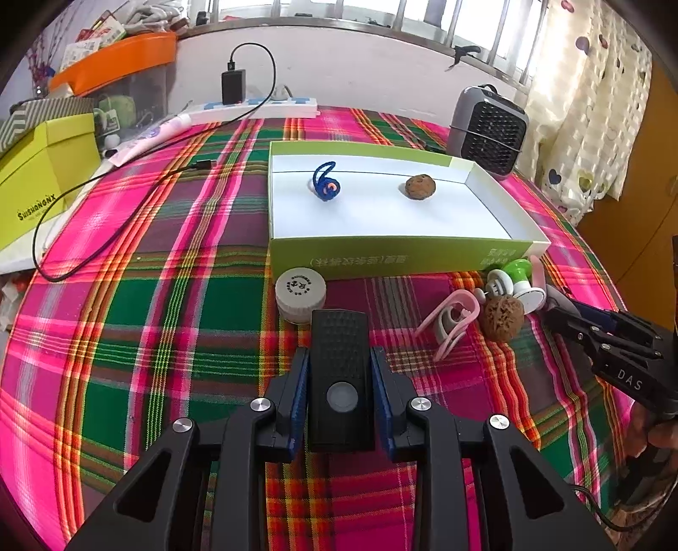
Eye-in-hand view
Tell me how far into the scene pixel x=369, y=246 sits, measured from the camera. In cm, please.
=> 14.4 cm.
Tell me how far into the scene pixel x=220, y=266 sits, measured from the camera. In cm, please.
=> 15.9 cm.
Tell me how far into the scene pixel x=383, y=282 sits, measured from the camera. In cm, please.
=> 16.8 cm.
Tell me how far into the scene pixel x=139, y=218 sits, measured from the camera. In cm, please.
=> 18.0 cm.
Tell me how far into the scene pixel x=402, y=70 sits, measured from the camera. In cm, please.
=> 44.7 cm.
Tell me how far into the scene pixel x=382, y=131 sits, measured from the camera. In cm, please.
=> 38.1 cm.
